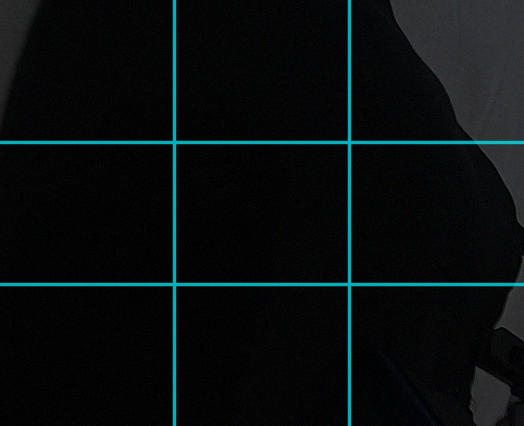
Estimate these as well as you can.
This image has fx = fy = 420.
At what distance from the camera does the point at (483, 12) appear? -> about 363 millimeters
